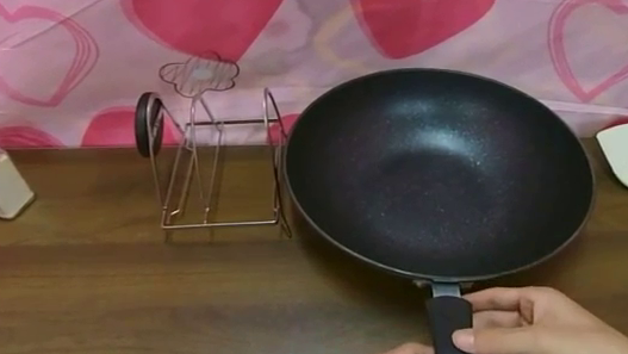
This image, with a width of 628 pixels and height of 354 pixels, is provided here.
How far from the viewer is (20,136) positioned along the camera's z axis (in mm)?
686

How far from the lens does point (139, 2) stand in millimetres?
519

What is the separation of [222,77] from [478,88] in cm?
30.6

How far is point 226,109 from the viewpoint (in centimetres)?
68.0

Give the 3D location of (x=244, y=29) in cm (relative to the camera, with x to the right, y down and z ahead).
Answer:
(-7.5, -17.4, 57.9)

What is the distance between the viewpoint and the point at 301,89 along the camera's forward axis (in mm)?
668

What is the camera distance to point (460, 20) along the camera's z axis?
1.928 ft

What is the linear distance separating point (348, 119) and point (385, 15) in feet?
0.52

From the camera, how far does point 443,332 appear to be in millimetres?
418

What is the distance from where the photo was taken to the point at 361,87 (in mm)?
689

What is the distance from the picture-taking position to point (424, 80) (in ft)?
2.23

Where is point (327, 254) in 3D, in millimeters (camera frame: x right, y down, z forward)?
(15, 89, 590)

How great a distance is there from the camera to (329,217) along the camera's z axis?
62.2 cm

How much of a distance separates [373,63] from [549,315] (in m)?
0.37

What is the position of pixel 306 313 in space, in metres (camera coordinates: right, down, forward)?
(-0.006, 0.141, 0.538)
